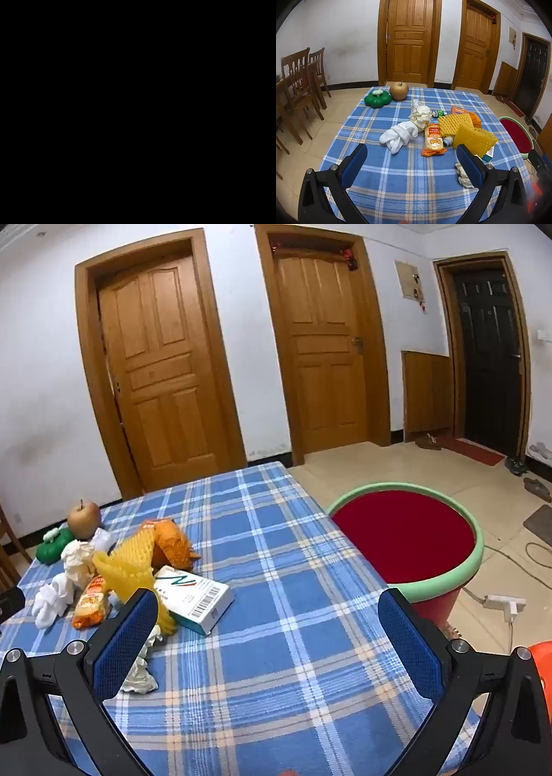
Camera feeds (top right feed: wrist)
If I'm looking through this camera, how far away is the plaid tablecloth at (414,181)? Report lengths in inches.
Roughly 6.3 inches from the viewpoint.
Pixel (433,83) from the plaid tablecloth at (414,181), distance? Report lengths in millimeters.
roughly 1845 millimeters
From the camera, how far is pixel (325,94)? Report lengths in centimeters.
Maybe 159.0 centimeters.
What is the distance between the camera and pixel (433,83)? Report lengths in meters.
I'd estimate 1.837 meters.
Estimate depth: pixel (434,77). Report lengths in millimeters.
Somewhere near 1769 millimeters.
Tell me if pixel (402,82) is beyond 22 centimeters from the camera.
yes
